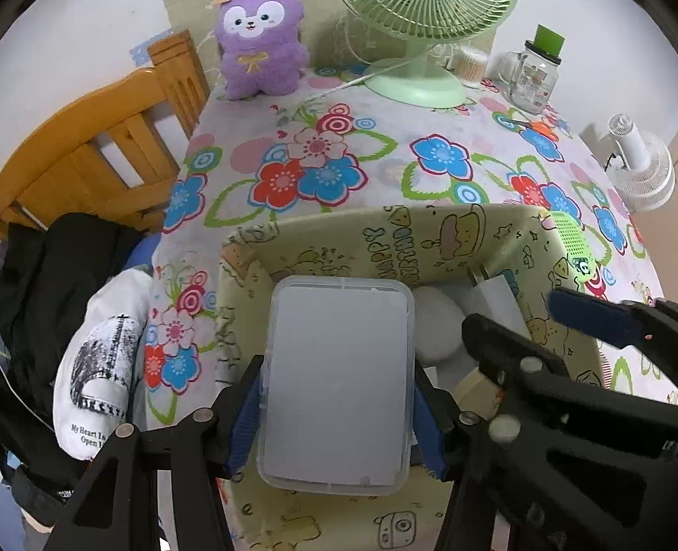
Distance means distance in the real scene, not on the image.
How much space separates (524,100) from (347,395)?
1.859 ft

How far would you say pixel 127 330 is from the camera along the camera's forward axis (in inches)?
13.62

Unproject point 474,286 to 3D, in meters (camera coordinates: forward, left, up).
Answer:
(0.185, -0.098, -0.007)

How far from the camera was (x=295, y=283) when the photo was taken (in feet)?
0.36

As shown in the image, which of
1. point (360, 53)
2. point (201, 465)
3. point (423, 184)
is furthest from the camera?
point (360, 53)

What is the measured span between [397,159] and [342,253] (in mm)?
193

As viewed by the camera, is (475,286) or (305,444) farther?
(475,286)

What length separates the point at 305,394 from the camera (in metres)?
0.09

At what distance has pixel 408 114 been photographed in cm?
33.6

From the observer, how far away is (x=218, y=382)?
101mm

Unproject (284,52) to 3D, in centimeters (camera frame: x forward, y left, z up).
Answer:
(30.6, 7.7, 32.9)

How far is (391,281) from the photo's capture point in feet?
0.36

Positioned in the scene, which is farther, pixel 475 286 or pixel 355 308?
pixel 475 286

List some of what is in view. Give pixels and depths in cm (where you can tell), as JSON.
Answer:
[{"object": "clear plastic box", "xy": [338, 381]}, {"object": "wooden chair", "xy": [95, 154]}, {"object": "yellow cartoon-print storage box", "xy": [444, 241], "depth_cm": 15.6}]

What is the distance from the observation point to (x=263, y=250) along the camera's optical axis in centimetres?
14.3

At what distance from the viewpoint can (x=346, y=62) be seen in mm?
412

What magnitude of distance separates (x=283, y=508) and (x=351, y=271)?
0.466ft

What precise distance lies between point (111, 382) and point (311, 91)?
21.23 inches
